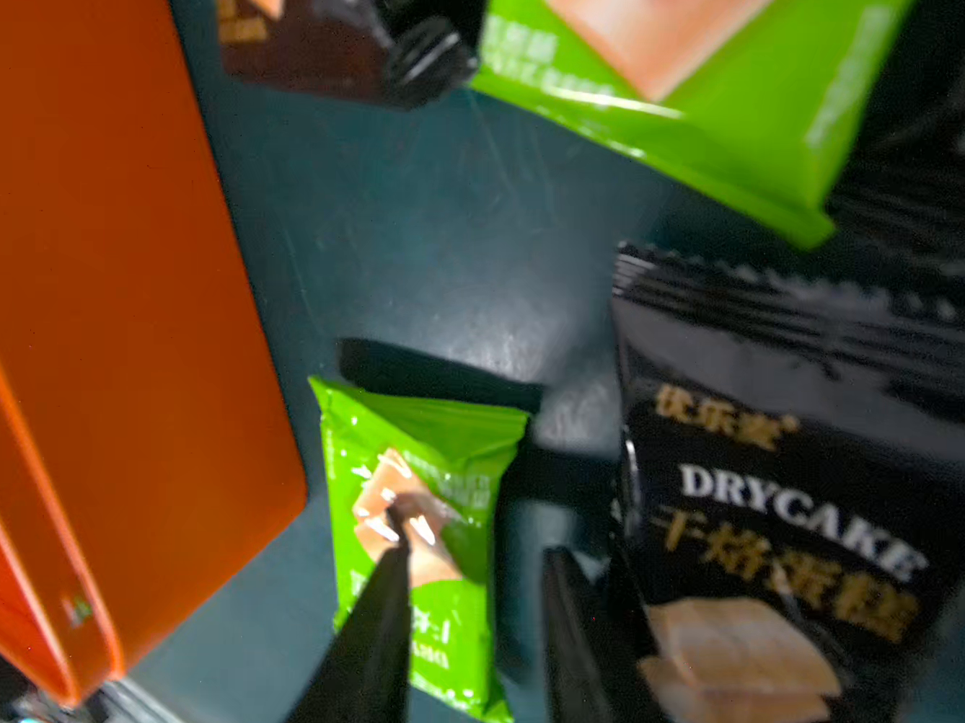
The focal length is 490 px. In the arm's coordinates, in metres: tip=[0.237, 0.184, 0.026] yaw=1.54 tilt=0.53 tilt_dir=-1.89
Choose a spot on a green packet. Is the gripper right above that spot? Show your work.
Green packet: at (434, 454)
Going straight down, the gripper lands at: (467, 572)
Offset right in the image ≈ -0.007 m
Offset up in the image ≈ 0.024 m
Image right, in the arm's axes = (cos(yaw), sin(yaw)) = (cos(1.54), sin(1.54)) = (0.031, 1.000)
Image up, in the arm's axes = (-sin(yaw), cos(yaw)) = (-1.000, 0.031)
Move = offset right × image right + offset up × image up = -0.007 × (0.031, 1.000) + 0.024 × (-1.000, 0.031) = (-0.024, -0.006) m
Target = tip + move = (0.237, 0.184) + (-0.024, -0.006) = (0.213, 0.178) m
Distance to move = √((-0.024)² + (-0.006)²) = 0.025 m
Lined up (within 0.02 m)? 0.025 ≥ 0.02, so no
